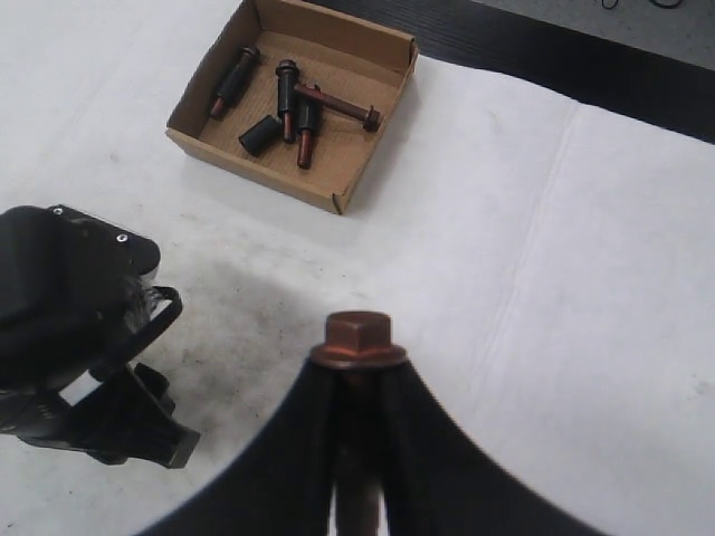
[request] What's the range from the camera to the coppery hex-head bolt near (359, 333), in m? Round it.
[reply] 0.11 m.
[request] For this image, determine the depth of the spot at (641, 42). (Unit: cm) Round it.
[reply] 128 cm.
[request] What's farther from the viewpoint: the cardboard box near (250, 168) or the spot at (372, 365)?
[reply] The cardboard box near (250, 168).
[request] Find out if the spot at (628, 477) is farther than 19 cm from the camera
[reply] Yes.
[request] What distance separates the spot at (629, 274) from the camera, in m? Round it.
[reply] 0.41 m.
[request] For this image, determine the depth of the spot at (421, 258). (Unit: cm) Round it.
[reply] 43 cm.
